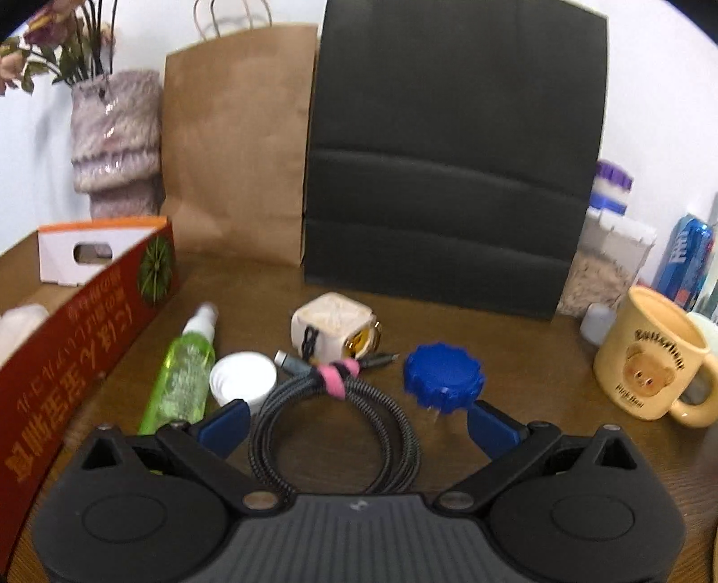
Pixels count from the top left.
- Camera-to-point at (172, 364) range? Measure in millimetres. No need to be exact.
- 175 mm
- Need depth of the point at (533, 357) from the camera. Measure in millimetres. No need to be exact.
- 254 mm
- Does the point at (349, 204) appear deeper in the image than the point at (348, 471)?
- yes
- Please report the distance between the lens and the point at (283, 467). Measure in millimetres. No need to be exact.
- 160 mm
